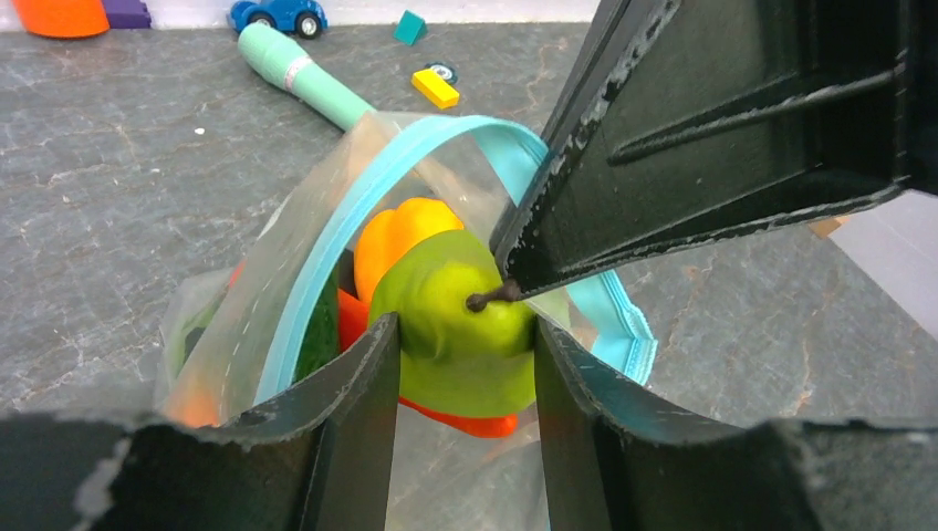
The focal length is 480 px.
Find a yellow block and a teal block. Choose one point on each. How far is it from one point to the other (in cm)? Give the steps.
Yellow block: pixel (428, 82), depth ≈ 51.5 cm
Teal block: pixel (412, 27), depth ≈ 56.4 cm
Difference across the image ≈ 8.8 cm
Depth difference = 56.4 - 51.5 = 4.9 cm
Straight-line distance = √(difference across the image² + depth difference²) = √(8.8² + 4.9²) = 10.1 cm
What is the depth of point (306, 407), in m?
0.079
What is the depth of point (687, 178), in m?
0.100
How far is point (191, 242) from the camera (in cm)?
34.2
